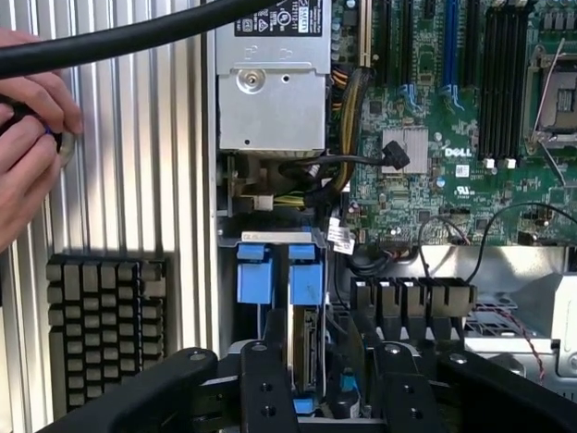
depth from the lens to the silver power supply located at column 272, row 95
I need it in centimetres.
21.3 centimetres
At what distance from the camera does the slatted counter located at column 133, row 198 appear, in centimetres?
39.5 centimetres
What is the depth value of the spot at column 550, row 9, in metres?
0.342 metres
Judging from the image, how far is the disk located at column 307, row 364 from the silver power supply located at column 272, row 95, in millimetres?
175 millimetres
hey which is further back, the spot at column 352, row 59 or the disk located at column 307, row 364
the spot at column 352, row 59
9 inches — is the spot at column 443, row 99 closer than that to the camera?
nope
